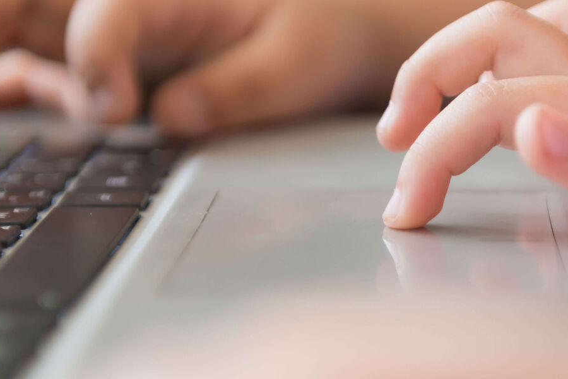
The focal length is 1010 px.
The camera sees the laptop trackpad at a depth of 16.7 centimetres.
